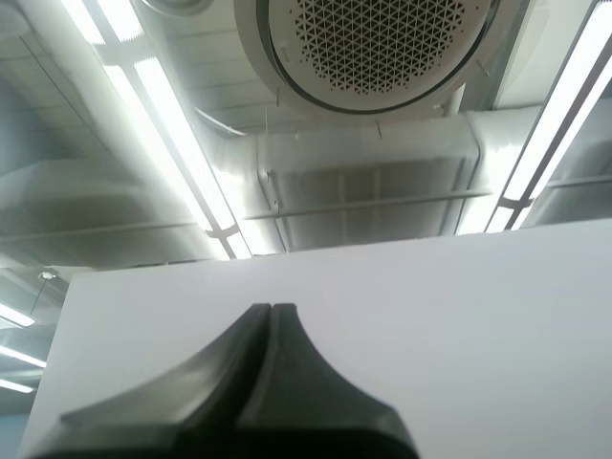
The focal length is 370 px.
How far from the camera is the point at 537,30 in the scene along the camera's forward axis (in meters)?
1.760

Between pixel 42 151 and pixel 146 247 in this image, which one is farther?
pixel 146 247

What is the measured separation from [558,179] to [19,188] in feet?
9.734

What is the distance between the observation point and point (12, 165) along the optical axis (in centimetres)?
206.4

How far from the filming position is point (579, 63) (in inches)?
52.59

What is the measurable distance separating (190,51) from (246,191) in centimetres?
79.7

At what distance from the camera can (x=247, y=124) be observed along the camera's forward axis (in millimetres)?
2237

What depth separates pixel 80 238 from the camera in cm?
222.6

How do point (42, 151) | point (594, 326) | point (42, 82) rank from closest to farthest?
point (594, 326), point (42, 82), point (42, 151)

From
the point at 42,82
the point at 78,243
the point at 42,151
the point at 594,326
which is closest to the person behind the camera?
the point at 594,326

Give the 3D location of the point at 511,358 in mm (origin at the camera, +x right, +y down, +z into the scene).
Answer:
(283, 185, 526)

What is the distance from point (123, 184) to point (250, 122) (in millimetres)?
790

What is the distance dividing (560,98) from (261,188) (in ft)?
4.959

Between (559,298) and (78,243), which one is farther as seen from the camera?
(78,243)

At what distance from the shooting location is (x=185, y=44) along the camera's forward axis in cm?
176.7

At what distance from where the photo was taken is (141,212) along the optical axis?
2080 millimetres

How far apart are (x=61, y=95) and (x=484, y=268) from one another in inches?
77.45

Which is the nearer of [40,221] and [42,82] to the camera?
[42,82]

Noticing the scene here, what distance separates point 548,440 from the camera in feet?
1.546

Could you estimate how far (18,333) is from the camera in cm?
265.8

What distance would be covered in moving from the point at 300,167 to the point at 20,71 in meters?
1.338

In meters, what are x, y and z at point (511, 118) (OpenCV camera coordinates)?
(1.099, -0.613, 2.045)

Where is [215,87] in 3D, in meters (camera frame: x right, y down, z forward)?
(-0.526, -0.764, 2.004)
